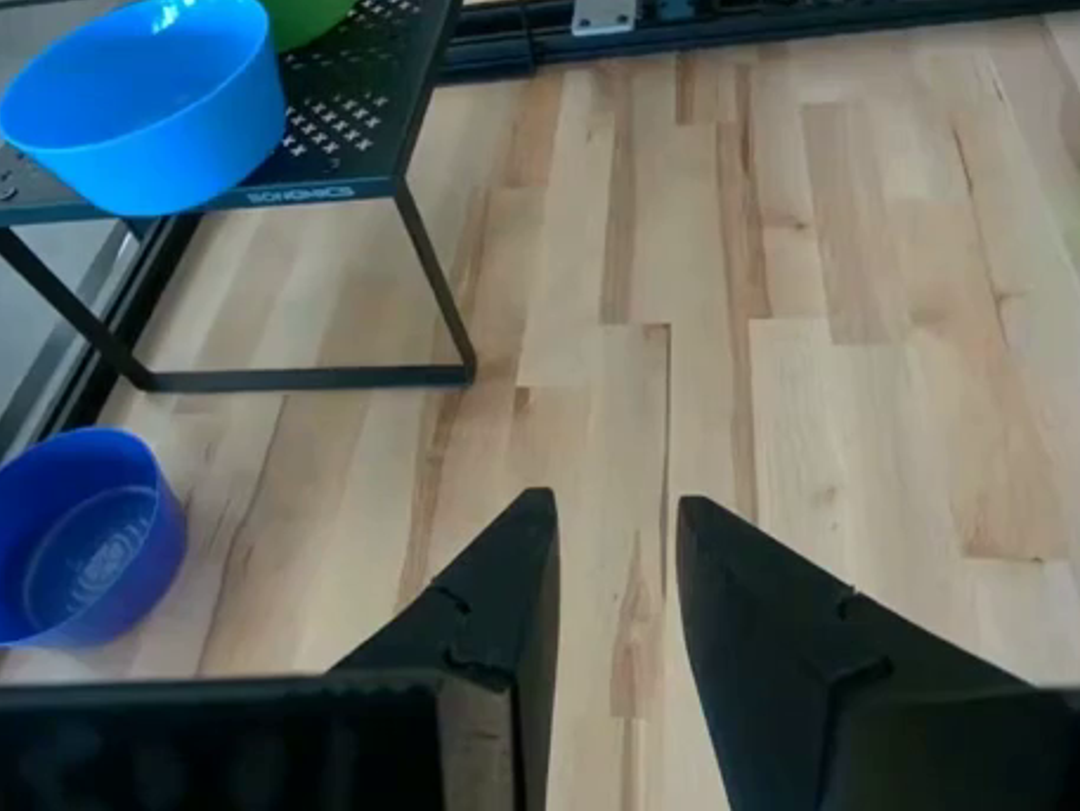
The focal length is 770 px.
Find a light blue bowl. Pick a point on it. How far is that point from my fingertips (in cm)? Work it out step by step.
Where the fingertips would meet: pixel (626, 526), depth ≈ 11.0 cm
Light blue bowl: pixel (109, 112), depth ≈ 36.2 cm
Ahead = object depth - fingertip depth = 36.2 - 11.0 = 25.2 cm
Right of the fingertips ≈ -22.3 cm
Down from the fingertips ≈ -15.3 cm
Distance = √(ahead² + right² + down²) = √(25.2² + (-22.3)² + (-15.3)²) = 37.0 cm
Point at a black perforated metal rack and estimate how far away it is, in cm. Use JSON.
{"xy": [362, 76], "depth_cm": 37.3}
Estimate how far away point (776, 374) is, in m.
0.413
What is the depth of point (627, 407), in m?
0.418
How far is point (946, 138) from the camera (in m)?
0.495
